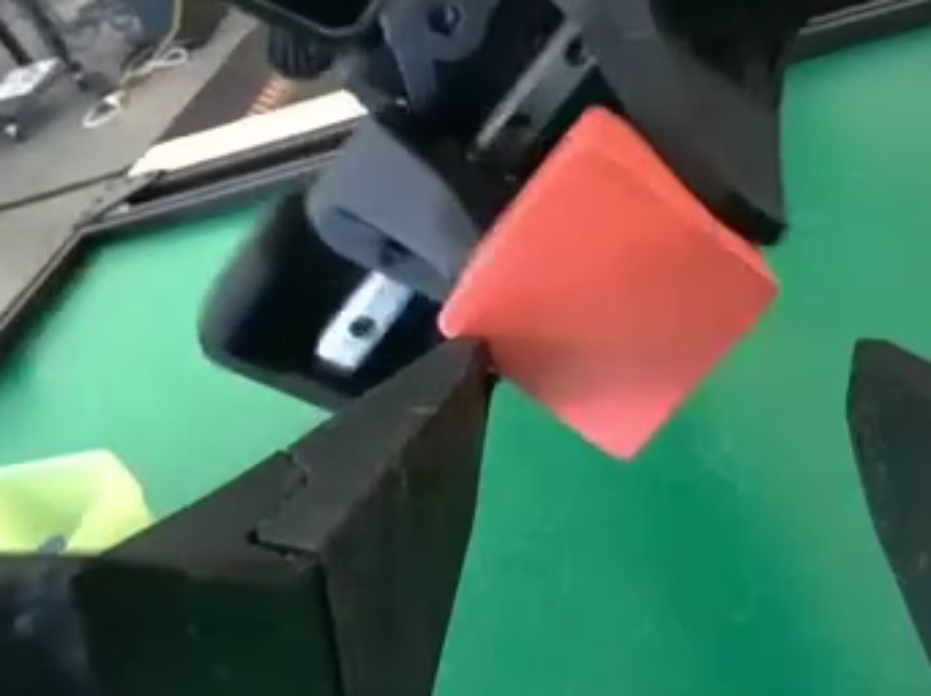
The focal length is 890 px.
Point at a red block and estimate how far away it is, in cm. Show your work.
Location: (615, 290)
Edge pixels: (511, 208), (712, 368)
Size in the image = √((712 - 511)² + (368 - 208)²) = 257 px
Actual size ≈ 3.4 cm
Depth = focal length · actual size / size in the image = 890 · 3.4 / 257 = 11.8 cm
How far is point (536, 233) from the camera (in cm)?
11.1
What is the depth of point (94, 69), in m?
3.982
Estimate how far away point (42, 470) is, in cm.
37.2
